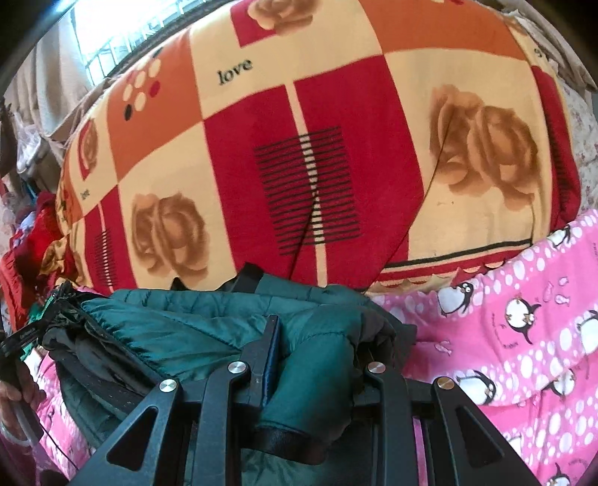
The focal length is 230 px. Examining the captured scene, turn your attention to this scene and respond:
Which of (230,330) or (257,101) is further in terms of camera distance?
(257,101)

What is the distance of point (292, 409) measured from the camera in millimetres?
65

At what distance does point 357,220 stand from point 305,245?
72 millimetres

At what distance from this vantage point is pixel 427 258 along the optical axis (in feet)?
0.830

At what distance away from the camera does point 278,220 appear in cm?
28.4

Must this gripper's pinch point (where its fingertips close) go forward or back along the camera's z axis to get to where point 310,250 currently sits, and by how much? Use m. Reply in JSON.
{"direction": "forward", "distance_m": 0.158}

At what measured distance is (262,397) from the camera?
6.9cm

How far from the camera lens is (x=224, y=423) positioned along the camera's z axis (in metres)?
0.053

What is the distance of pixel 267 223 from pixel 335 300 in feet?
0.428

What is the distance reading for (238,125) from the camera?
10.09 inches

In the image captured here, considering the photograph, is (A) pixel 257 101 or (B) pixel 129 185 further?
(B) pixel 129 185

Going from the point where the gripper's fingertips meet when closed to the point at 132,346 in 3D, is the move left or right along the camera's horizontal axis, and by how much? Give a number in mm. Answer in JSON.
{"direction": "left", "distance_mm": 131}

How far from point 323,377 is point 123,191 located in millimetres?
493

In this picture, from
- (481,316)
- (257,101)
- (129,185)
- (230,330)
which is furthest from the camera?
(129,185)

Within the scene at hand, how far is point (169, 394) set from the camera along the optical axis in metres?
0.061

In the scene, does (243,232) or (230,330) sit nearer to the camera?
(230,330)

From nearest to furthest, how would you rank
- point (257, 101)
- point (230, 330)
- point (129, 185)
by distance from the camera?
point (230, 330)
point (257, 101)
point (129, 185)

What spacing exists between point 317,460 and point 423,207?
269mm

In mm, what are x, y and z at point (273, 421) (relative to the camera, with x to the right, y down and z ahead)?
(-9, 50, 62)

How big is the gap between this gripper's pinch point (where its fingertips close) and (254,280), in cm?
16.6

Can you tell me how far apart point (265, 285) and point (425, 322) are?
0.200m

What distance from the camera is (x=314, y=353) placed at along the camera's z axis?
8.8 centimetres

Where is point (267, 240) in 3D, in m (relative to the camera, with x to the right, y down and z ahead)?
(-0.043, -0.031, 0.296)

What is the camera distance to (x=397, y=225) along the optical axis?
254 mm

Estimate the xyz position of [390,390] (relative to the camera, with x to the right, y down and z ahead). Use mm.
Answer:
(31, 43, 67)

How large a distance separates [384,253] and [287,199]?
0.135m

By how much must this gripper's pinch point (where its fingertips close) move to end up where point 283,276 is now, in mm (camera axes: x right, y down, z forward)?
(-24, -22, 173)
